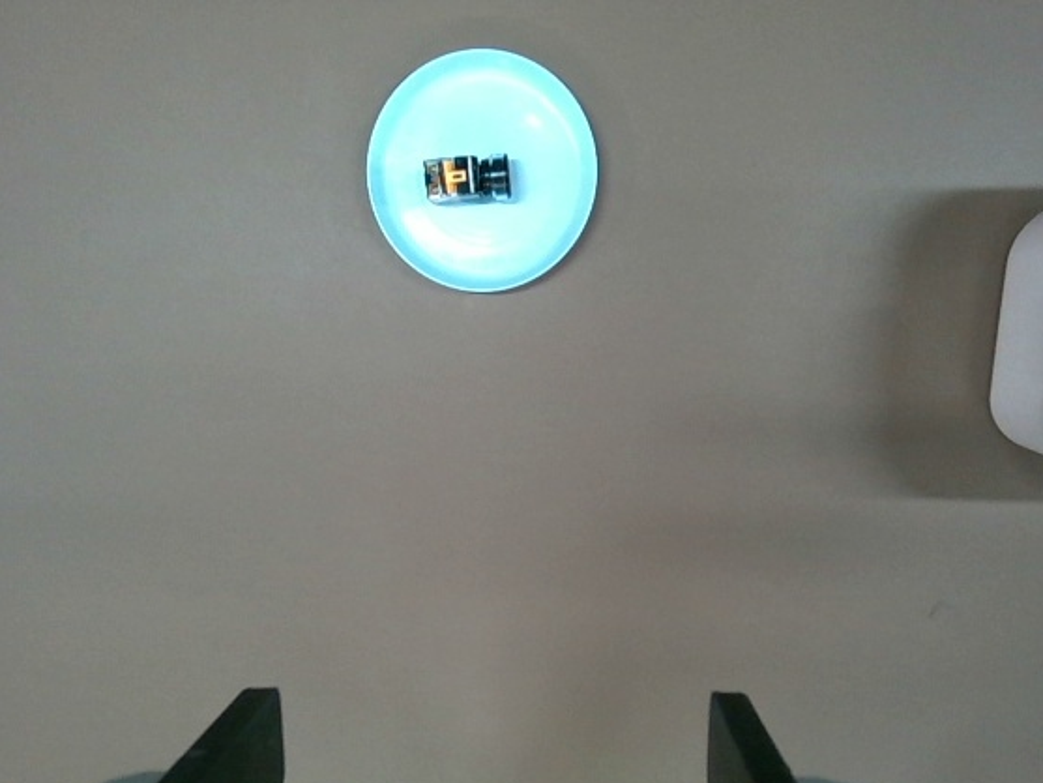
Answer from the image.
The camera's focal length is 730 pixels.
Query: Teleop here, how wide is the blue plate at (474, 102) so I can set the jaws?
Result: 18.5 cm
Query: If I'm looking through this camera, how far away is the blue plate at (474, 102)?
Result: 58.1 cm
